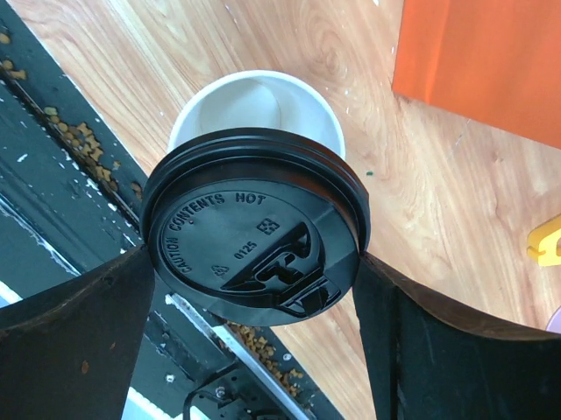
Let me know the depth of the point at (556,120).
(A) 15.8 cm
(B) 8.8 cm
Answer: (A)
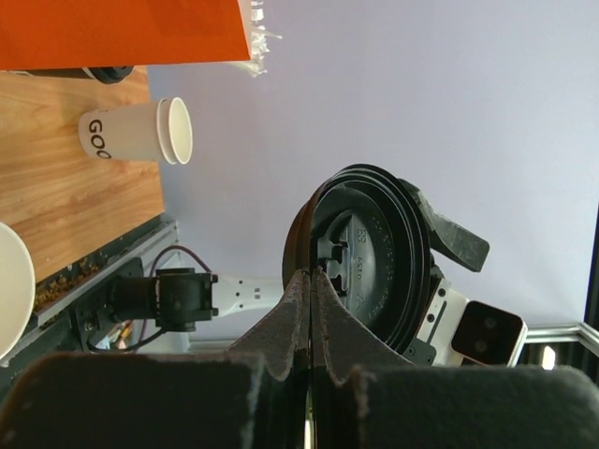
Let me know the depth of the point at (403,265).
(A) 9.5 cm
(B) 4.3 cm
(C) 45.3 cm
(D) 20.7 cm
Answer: (D)
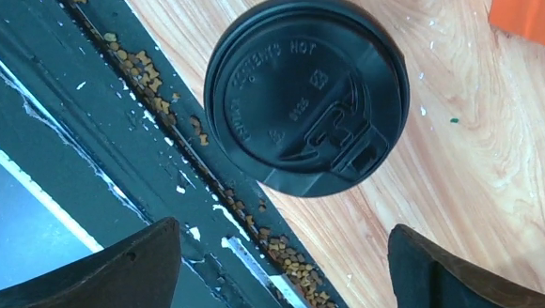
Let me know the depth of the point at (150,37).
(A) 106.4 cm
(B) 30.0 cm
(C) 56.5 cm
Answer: (B)
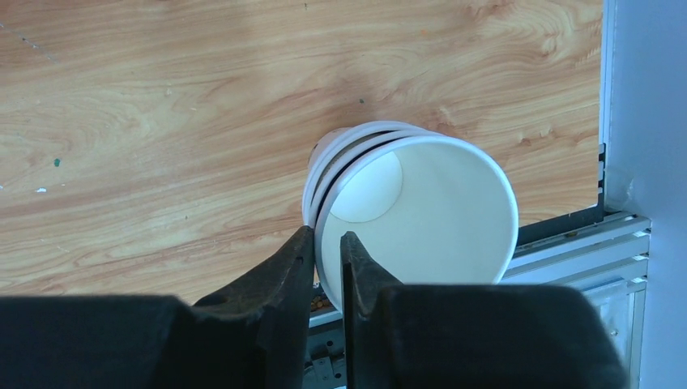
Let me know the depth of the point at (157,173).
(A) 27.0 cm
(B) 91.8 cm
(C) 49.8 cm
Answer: (A)
